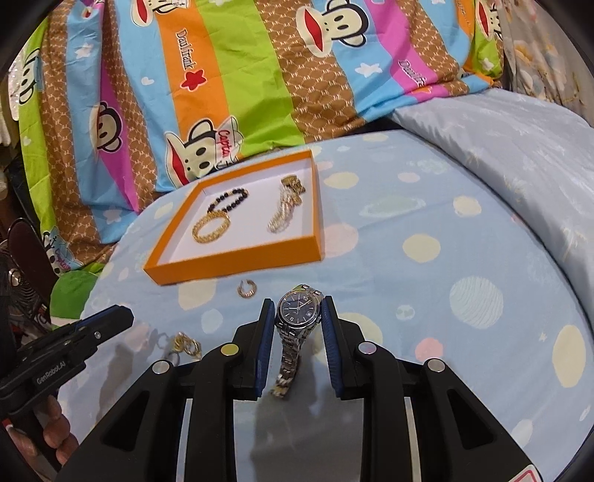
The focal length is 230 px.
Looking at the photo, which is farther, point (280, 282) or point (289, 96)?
point (289, 96)

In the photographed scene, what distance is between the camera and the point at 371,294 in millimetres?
171

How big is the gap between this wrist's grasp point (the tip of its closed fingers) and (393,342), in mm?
70

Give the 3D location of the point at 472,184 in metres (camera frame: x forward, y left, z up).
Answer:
(0.223, -0.222, 0.083)

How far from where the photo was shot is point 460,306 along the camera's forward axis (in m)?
0.137

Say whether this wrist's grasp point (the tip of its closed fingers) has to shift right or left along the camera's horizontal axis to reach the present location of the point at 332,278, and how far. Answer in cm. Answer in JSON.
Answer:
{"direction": "right", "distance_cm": 2.7}

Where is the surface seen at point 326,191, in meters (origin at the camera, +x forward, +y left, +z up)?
(0.292, -0.036, 0.075)

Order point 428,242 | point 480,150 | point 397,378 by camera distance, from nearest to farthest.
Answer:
point 397,378, point 428,242, point 480,150

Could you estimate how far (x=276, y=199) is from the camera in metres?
0.311

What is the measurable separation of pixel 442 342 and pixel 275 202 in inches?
10.10

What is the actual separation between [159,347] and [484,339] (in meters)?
0.285

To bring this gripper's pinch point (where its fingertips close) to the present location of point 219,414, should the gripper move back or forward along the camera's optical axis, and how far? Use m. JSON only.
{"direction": "back", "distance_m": 0.081}

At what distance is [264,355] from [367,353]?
1.53 inches

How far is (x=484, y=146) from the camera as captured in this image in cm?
22.3

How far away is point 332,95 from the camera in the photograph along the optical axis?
0.441 m

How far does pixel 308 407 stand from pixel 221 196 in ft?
1.083

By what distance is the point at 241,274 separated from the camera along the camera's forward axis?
22.5cm

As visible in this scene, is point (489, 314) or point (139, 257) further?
point (139, 257)

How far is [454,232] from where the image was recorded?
0.184m

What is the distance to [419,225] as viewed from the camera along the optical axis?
204 mm

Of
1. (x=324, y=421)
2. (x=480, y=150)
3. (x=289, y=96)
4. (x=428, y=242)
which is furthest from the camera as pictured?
(x=289, y=96)

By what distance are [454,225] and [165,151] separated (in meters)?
0.620

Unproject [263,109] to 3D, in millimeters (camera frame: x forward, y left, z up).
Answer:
(457, 81, 324)

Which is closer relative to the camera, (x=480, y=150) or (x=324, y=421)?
(x=324, y=421)

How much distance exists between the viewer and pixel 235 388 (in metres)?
0.064

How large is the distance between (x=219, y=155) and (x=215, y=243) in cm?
32.7

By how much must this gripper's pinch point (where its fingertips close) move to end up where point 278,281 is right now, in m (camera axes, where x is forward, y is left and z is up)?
(0.078, 0.019, 0.007)
